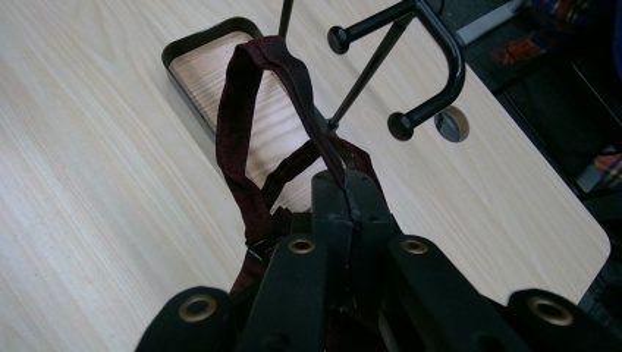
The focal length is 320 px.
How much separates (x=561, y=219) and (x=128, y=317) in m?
0.48

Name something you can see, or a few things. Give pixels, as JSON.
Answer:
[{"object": "dark red strap", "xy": [239, 125]}]

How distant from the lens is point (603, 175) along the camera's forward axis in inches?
32.49

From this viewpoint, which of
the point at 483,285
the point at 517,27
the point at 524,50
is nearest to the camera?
the point at 483,285

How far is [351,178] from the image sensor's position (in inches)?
4.28

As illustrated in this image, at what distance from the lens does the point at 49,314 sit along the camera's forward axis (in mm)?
242

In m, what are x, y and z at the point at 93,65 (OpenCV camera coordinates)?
(-0.206, -0.105, 0.300)

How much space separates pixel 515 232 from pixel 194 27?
426mm

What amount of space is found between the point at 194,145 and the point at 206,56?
0.306ft

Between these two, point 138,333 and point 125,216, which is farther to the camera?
point 125,216

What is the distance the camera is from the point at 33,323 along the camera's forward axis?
0.24m

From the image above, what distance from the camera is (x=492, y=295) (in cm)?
34.0

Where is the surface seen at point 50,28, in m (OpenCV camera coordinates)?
(-0.246, -0.139, 0.300)

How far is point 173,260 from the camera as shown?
272 millimetres

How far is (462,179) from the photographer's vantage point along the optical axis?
370 mm

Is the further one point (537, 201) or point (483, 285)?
point (537, 201)

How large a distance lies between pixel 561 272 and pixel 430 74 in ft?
0.92

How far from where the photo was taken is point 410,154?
36.1 centimetres
